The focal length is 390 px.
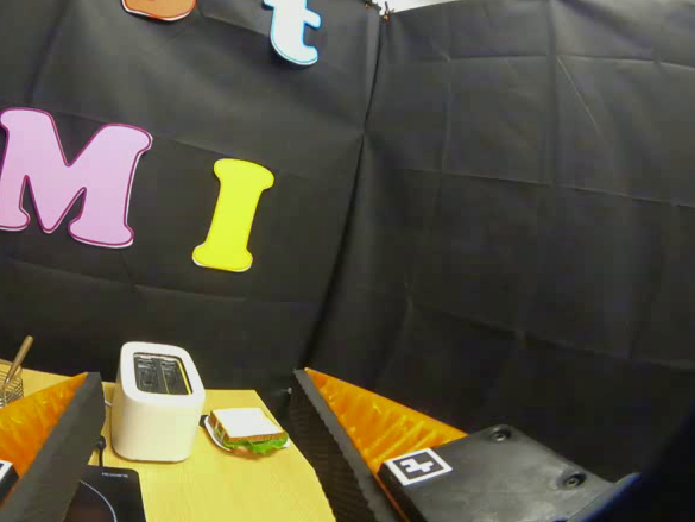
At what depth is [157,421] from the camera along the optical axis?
45.4cm

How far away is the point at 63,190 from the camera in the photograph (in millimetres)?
667

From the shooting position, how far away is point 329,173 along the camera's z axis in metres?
1.08

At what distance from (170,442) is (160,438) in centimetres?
1.9

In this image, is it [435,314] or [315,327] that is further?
[315,327]

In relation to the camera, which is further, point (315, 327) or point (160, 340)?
point (315, 327)

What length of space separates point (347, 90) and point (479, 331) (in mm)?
855

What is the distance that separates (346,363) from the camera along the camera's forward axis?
1084 mm

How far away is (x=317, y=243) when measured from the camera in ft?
3.61

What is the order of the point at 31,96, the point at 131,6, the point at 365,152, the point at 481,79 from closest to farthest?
the point at 31,96
the point at 131,6
the point at 481,79
the point at 365,152

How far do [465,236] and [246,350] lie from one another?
68.0 centimetres

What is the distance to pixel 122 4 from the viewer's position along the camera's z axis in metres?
0.65

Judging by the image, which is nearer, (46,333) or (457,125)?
(46,333)

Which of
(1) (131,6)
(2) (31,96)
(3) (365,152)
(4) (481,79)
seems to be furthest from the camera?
(3) (365,152)

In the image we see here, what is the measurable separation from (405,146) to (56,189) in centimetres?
94.2

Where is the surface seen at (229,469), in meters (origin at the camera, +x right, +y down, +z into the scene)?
(-0.150, 0.401, 0.534)

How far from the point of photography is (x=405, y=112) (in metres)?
1.07

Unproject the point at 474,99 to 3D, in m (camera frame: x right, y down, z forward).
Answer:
(0.396, -0.468, 0.947)

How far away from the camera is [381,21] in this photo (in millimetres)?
1135

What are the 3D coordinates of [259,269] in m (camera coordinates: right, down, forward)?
(-0.234, 0.026, 1.005)

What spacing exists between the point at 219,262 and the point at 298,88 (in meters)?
0.60

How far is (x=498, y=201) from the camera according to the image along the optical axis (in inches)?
35.48

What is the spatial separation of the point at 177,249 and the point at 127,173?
0.25m
